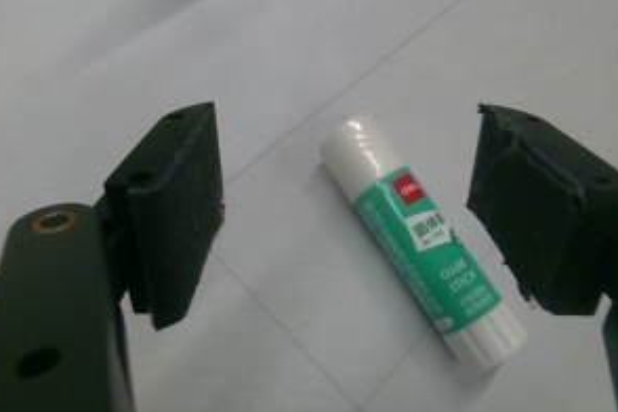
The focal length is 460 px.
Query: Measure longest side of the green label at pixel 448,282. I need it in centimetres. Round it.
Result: 6 cm.
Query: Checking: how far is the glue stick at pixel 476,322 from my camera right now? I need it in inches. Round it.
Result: 6 in.
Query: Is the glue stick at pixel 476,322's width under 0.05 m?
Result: Yep.
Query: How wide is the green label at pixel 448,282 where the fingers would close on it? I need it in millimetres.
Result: 22 mm.
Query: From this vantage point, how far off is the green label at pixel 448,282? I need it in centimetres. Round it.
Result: 15 cm.
